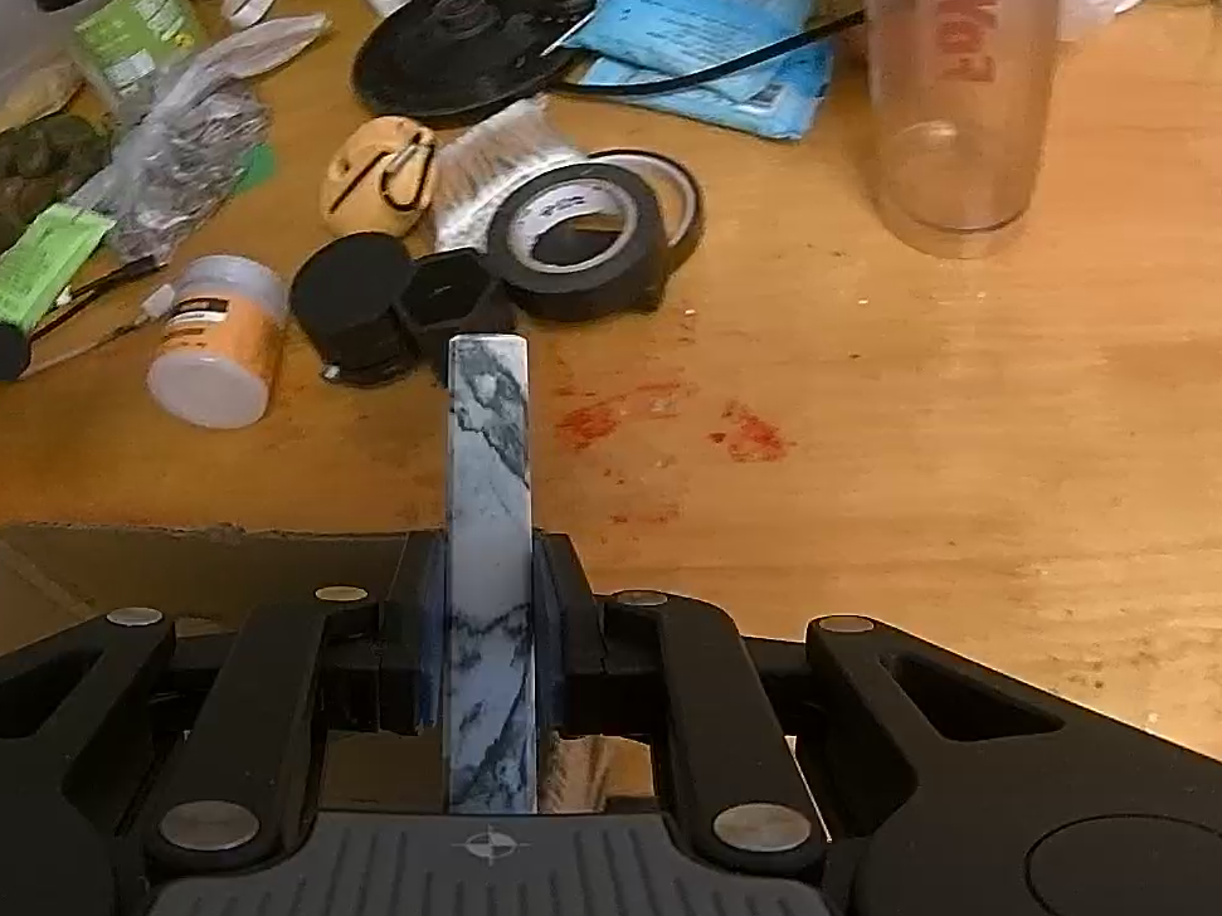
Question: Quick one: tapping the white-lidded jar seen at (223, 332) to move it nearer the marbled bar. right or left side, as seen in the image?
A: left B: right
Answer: A

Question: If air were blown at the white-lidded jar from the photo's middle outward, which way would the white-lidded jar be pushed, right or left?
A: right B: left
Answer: B

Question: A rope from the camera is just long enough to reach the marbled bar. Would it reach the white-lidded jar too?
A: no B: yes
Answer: A

